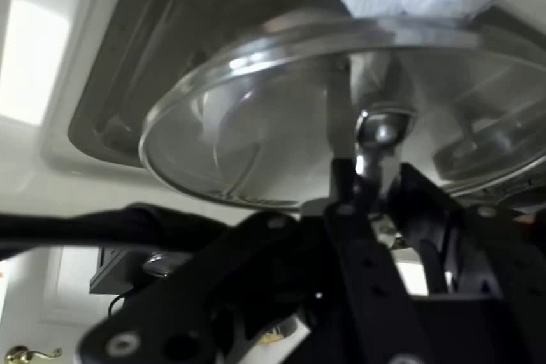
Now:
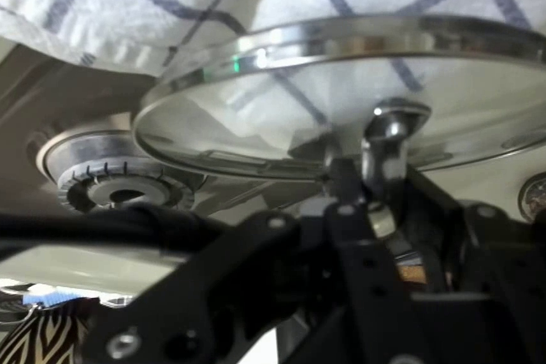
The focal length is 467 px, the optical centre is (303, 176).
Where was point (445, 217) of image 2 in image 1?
on the gripper
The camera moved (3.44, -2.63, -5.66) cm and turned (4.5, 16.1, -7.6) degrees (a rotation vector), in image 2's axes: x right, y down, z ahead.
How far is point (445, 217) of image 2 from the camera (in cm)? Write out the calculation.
Same point in image 1: it moves with the camera, so can't triangulate
Depth ~ 13.5 cm
